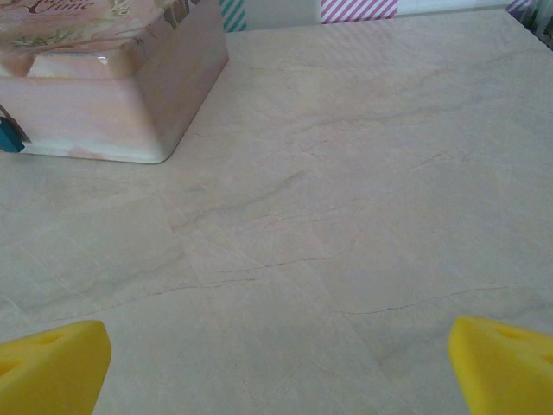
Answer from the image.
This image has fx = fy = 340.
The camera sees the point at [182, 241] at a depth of 205 mm.
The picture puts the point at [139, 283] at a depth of 189 mm.
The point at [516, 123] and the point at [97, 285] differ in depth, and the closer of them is the point at [97, 285].
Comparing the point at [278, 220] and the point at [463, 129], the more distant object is the point at [463, 129].
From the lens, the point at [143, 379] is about 156 mm away.
